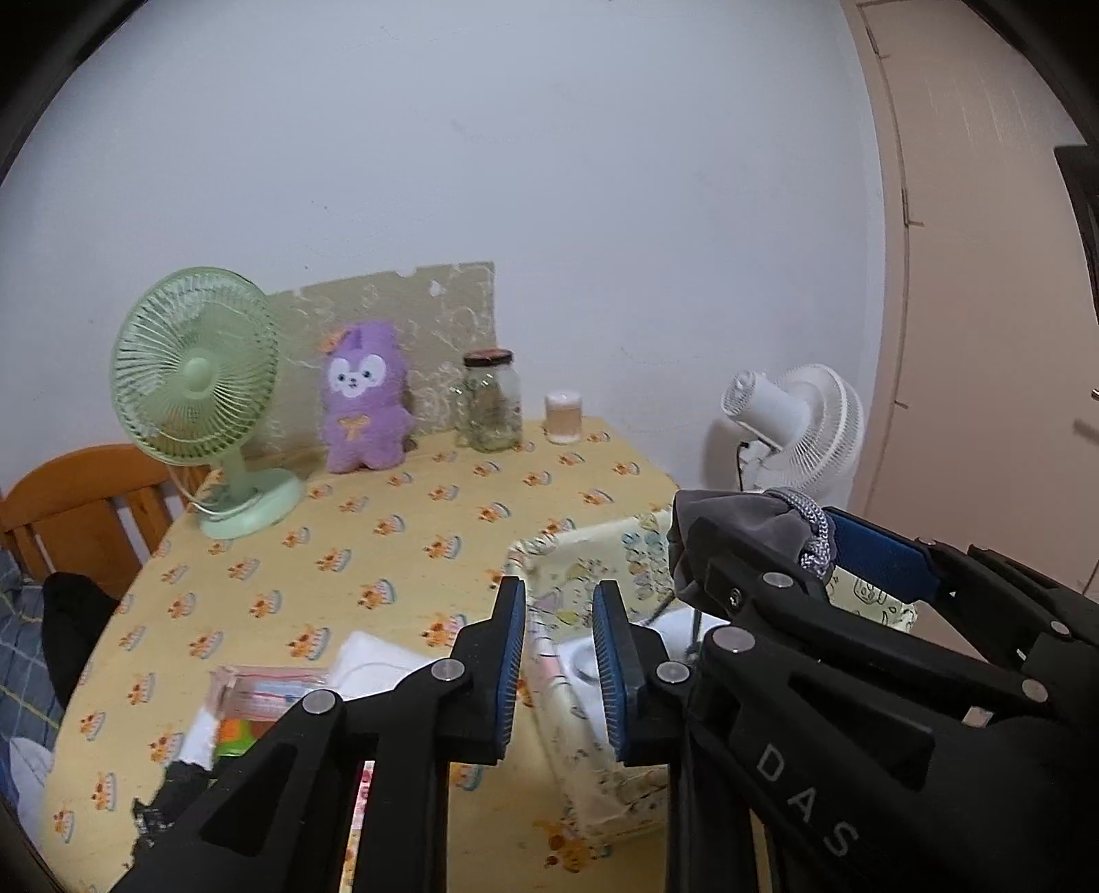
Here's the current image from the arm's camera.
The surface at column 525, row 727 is 0.000 m above the table.
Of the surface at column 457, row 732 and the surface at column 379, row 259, the surface at column 379, row 259 is higher.
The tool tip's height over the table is 0.148 m.
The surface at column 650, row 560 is 0.071 m above the table.
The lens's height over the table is 0.238 m.
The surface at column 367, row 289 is 0.253 m above the table.
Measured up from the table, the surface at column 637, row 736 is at 0.171 m.
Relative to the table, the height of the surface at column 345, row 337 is 0.186 m.
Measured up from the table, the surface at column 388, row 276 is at 0.268 m.
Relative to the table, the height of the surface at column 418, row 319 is 0.192 m.
